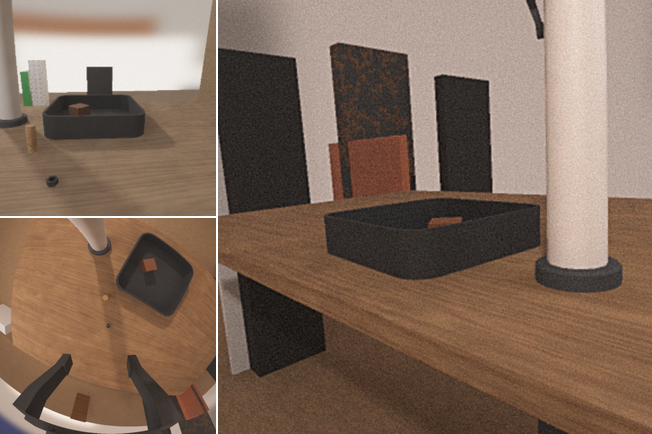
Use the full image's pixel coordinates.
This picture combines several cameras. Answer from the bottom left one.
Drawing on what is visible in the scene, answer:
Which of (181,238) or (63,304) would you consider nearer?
(63,304)

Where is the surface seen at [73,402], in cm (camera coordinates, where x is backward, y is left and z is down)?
(-202.1, 88.5, 190.7)

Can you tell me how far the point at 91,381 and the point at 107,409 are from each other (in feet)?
7.527

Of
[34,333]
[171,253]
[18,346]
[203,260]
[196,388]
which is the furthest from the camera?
[196,388]

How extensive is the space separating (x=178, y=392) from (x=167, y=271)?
0.992 meters

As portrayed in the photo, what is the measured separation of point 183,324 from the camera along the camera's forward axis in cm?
43.2

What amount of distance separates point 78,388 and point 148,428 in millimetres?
1590

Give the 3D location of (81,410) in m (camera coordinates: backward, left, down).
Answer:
(-1.465, 0.505, 1.584)

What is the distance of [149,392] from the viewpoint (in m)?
0.066

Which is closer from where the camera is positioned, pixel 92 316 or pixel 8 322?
pixel 92 316

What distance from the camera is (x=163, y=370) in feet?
1.796

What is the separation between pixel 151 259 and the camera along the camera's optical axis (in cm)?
29.7

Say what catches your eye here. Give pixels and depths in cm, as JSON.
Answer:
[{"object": "bin", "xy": [158, 282], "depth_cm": 36.8}, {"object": "cylinder", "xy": [105, 297], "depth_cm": 35.1}, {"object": "cube", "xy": [148, 265], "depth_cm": 30.7}]

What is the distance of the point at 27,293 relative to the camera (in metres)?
0.402

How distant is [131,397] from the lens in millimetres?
1813

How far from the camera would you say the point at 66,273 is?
37.3 cm

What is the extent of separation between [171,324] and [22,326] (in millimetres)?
817

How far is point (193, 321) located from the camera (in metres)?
0.423
